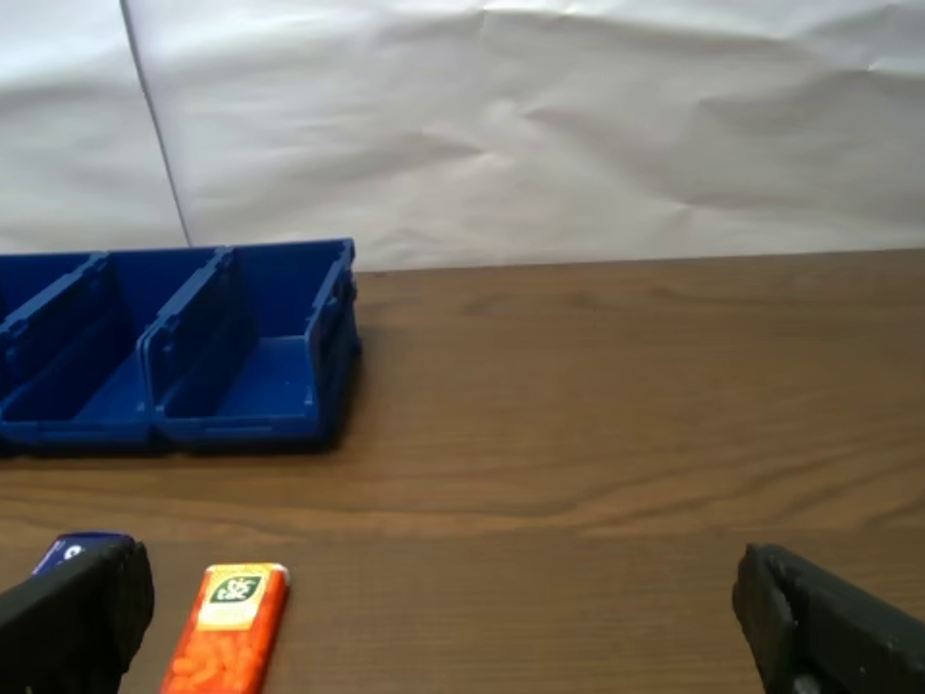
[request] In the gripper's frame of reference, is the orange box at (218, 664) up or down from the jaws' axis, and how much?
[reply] Down: 6.1 inches
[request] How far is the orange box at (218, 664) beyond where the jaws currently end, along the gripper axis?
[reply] ~3.4 inches
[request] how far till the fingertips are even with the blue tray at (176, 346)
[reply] ~10.1 inches
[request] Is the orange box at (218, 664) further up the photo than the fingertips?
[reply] No
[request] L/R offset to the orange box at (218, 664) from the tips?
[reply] Left: 3.7 inches
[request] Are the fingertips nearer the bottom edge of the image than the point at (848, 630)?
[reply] No
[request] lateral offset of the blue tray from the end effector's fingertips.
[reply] Left: 6.6 inches
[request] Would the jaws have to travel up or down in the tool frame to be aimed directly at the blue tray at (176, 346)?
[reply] Down
